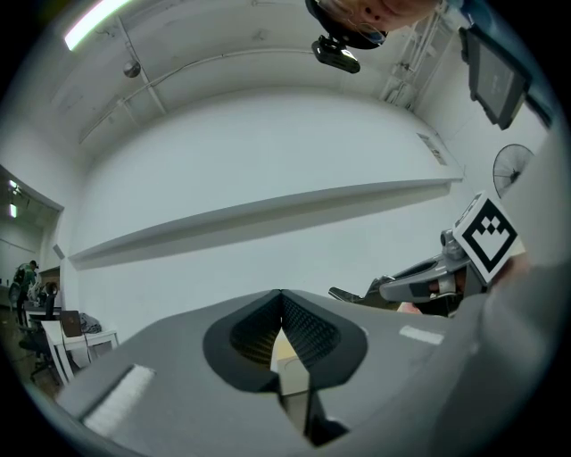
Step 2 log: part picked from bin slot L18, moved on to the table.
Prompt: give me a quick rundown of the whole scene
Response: Fisheye wrist view over a grey tabletop in a large white room, with dark gripper fingers in the foreground. On the right, a person is partly in view near another gripper-like device carrying a black and white marker. A white table and some chairs are off to the left.

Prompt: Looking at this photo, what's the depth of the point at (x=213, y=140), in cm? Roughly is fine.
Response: 89

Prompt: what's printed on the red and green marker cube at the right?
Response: The marker is black and white, not red and green, and it has a blocky pixel-style pattern.

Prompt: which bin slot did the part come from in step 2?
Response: Slot L18

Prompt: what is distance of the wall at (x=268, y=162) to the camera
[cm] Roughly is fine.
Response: 83

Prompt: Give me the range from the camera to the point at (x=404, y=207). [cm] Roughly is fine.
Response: 98

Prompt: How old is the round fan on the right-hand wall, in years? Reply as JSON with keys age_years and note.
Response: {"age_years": null, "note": "can't tell the fan's age from a photo"}

